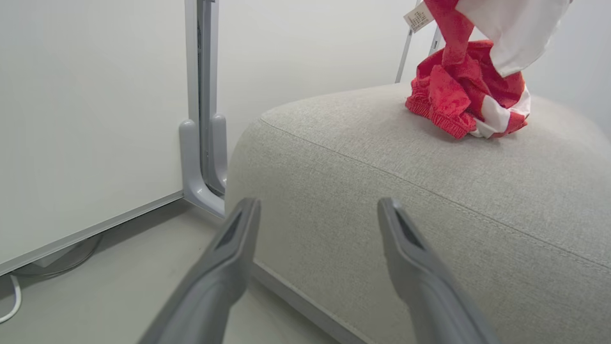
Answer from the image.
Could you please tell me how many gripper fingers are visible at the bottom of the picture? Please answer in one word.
Two
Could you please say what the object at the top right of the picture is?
It is a crumpled piece of red and white fabric, which looks like clothing.
What distance separates the wall panel at 48,123 from the camera in m? No need to be exact. Answer in JSON.
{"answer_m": 0.48}
Of point 335,227 and the seat at 495,219, which lies nearer to the camera? Answer in JSON.
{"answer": "seat at 495,219"}
Estimate the depth separation of point 156,152 relative to point 308,206. Give it in m. No need to be exact. Answer in JSON.
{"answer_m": 0.25}
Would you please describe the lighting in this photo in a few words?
Bright, soft and even.
